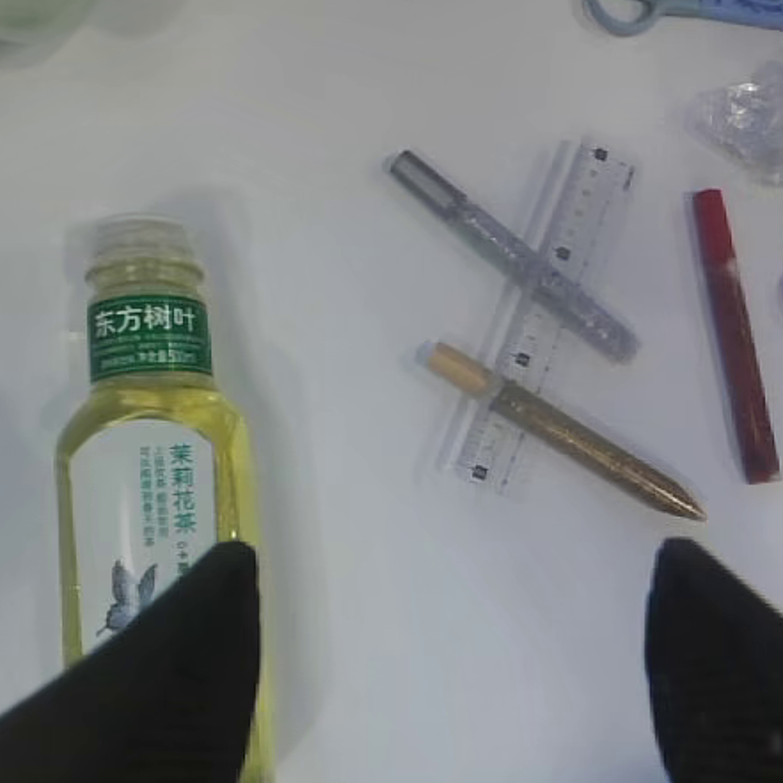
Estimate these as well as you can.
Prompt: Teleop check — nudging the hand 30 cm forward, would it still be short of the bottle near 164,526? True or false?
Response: false

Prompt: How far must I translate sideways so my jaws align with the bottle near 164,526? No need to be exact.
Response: left by 9 cm

